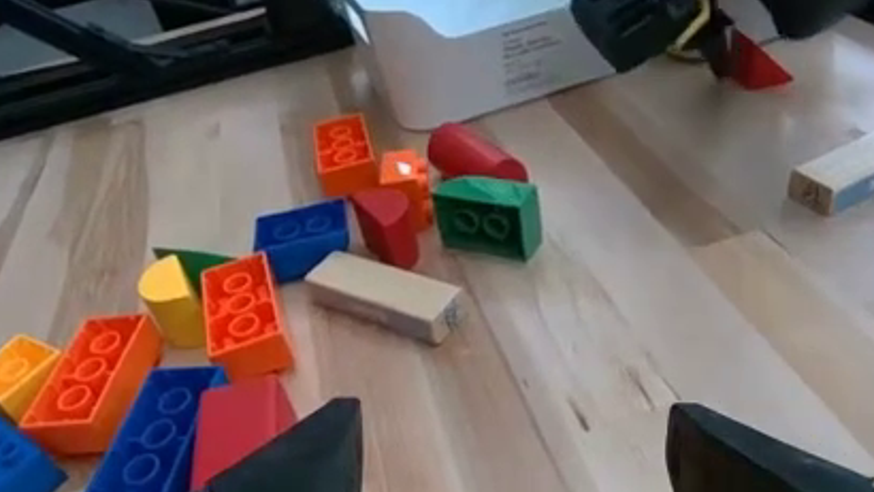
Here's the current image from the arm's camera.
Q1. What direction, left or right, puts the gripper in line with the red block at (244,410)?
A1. left

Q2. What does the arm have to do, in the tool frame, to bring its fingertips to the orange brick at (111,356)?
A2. left 15.9 cm, down 6.8 cm, forward 17.7 cm

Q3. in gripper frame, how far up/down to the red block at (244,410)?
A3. down 6.4 cm

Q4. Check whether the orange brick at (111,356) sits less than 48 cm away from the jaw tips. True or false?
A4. true

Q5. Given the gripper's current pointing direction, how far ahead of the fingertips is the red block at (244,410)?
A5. 12.4 cm

